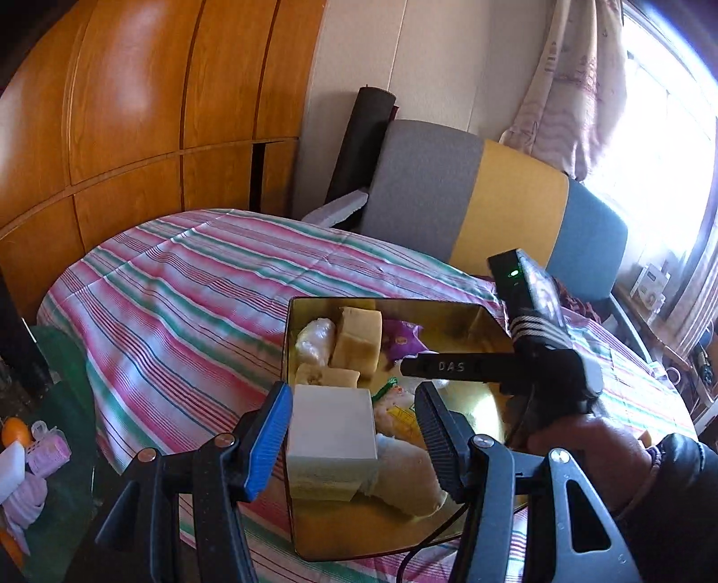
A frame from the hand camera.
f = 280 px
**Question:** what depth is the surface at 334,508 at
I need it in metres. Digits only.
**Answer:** 0.189

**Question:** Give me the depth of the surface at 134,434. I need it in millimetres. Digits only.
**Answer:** 191

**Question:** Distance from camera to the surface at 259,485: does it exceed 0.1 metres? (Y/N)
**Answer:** N.

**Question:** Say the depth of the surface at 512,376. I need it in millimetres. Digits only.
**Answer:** 150

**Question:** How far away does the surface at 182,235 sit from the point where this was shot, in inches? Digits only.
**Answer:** 20.4

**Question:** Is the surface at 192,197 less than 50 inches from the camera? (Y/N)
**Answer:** Y.

